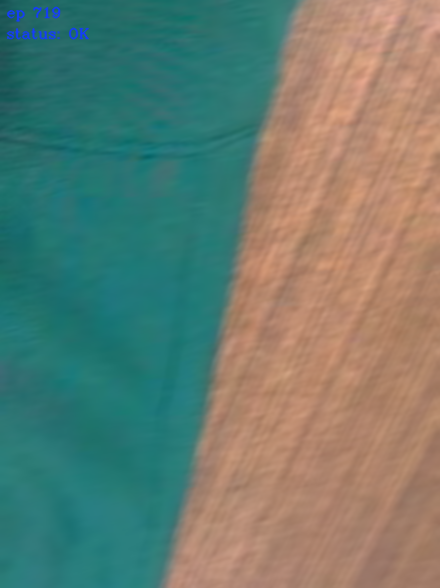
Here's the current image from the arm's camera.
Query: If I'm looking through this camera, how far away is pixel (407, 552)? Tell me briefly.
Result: Looking through the camera, pixel (407, 552) is about 23.5 cm away.
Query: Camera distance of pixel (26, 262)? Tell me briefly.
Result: Pixel (26, 262) appears at a camera distance of 13.4 cm.
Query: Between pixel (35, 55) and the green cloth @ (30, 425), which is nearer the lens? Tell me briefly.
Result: Measured from the camera, the closer of the green cloth @ (30, 425) and pixel (35, 55) is pixel (35, 55).
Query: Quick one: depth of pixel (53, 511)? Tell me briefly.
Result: Pixel (53, 511) is at a depth of 16.5 cm.
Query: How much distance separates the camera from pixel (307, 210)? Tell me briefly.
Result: The camera sees pixel (307, 210) at a depth of 15.9 cm.
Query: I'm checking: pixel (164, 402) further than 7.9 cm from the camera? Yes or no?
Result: yes
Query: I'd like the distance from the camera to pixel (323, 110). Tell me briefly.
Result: Pixel (323, 110) is at a depth of 14.9 cm.
